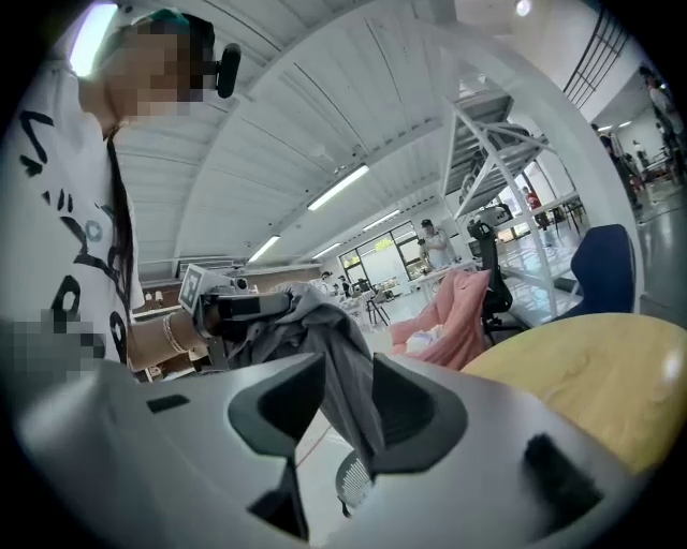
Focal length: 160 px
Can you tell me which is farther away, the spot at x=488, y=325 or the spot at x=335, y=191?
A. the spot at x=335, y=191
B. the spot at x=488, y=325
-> A
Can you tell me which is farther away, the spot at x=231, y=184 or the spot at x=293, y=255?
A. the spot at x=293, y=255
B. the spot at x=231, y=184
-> A
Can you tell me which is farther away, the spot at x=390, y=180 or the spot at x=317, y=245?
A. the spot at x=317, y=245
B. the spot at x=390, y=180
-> A
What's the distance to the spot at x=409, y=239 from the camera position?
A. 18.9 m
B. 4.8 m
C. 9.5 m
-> B
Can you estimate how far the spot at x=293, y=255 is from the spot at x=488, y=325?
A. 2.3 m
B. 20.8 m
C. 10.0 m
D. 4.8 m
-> D
